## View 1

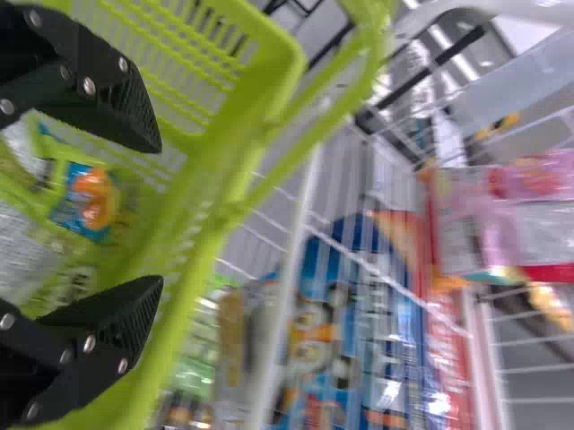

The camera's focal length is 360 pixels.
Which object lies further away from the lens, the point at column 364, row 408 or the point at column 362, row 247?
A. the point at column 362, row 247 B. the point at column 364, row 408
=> A
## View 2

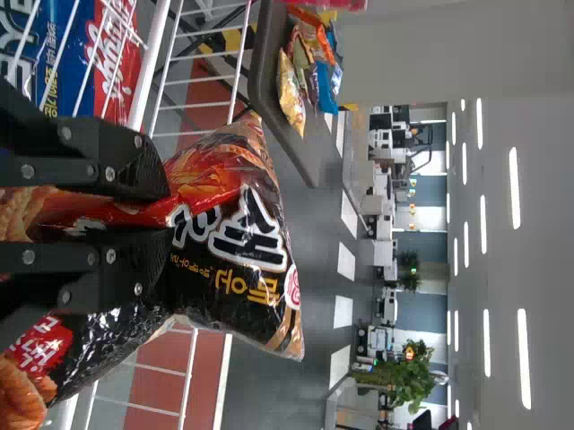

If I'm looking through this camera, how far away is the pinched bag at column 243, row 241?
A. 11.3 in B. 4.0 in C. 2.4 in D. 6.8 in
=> D
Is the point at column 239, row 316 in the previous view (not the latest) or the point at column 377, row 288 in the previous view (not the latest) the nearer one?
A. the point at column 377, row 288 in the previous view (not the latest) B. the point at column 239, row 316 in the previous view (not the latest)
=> A
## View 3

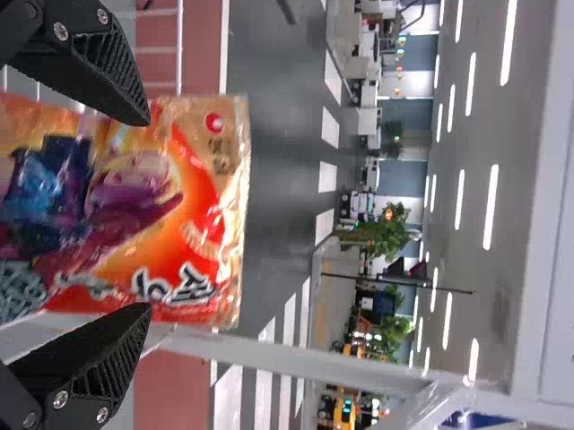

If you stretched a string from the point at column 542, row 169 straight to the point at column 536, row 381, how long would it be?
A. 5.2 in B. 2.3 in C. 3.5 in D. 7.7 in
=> A
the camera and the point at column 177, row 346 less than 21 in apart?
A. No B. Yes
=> B
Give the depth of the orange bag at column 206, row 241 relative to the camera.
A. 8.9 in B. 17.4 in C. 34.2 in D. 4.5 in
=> A
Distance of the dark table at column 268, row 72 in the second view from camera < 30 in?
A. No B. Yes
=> A
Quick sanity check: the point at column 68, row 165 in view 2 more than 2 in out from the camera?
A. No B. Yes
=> B
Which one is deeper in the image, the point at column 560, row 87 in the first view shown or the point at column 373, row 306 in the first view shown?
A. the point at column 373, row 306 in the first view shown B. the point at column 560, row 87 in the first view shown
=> B
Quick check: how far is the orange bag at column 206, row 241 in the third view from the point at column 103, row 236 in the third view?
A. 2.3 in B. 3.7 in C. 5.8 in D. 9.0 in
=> A
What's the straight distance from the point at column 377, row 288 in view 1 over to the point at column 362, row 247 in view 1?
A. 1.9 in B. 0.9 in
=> A
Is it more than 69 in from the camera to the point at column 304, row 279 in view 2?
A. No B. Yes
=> B
